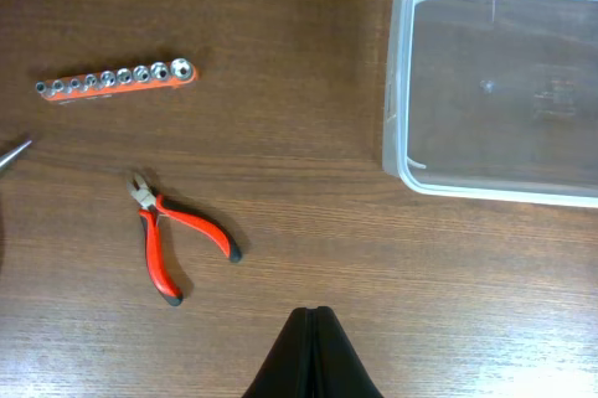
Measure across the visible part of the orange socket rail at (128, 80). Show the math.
Physical size ≈ 12.2 cm
Edges: (41, 95), (196, 69)
Size in pixels = sqrt((196 - 41)^2 + (95 - 69)^2) = 157 px
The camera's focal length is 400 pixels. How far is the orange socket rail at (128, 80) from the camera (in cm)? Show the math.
Distance = focal length * physical size / size in pixels = 400 * 12.2 / 157 = 31.1 cm
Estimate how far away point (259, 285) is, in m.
0.334
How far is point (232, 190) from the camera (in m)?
0.332
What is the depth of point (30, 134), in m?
0.323
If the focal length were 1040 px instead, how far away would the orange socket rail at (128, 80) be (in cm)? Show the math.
Distance = focal length * physical size / size in pixels = 1040 * 12.2 / 157 = 80.8 cm
